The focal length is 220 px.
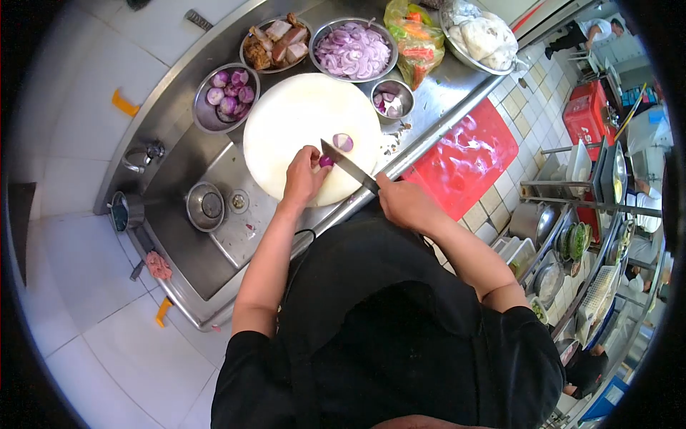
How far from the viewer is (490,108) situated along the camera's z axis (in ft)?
2.862

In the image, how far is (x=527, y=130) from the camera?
1.463 m

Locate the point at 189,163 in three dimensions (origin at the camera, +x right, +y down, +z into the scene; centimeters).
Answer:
(-69.3, -17.6, 80.4)

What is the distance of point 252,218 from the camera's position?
98.9 cm

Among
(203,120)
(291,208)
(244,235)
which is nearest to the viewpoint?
(291,208)

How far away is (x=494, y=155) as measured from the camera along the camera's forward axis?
88.5 centimetres

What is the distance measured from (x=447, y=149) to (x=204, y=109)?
961 mm

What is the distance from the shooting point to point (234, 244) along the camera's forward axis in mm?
993

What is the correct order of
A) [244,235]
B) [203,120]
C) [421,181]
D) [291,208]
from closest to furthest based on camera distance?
[291,208] → [203,120] → [421,181] → [244,235]

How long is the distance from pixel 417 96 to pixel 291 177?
47.4 centimetres

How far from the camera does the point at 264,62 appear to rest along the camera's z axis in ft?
1.645

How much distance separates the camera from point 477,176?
88.8cm

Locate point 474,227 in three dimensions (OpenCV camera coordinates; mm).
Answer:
(1012, 193, 1483)

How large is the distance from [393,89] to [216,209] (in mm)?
954

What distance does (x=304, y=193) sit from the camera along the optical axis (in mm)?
465

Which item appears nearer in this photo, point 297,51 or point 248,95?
point 297,51

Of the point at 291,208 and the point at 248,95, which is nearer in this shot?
the point at 291,208

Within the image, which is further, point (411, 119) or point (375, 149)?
point (411, 119)

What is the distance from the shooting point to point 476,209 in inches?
57.41

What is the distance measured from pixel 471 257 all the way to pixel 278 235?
1.202 ft

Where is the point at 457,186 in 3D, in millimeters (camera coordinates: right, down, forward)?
(507, -74, 890)

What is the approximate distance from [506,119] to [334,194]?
1.832 m

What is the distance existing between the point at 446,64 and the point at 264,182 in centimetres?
71.3
